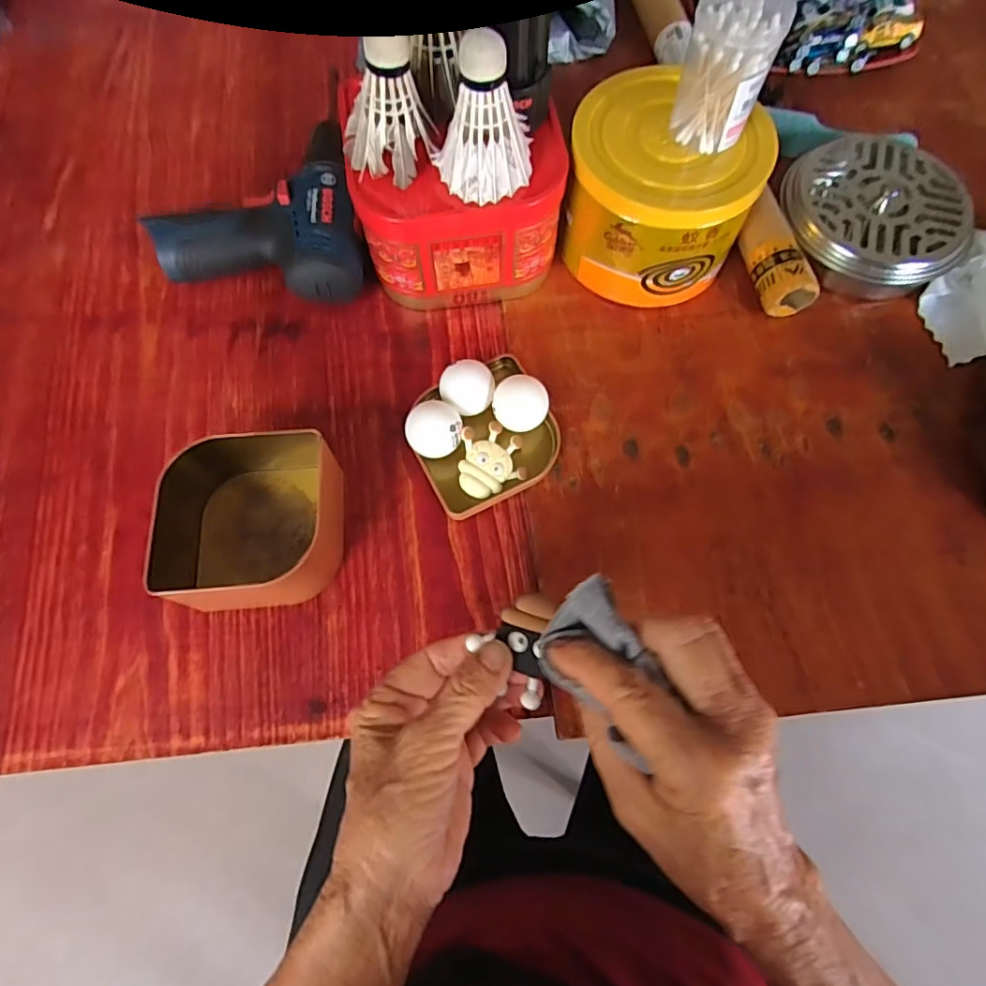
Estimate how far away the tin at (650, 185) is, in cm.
43.1
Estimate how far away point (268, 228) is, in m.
0.428
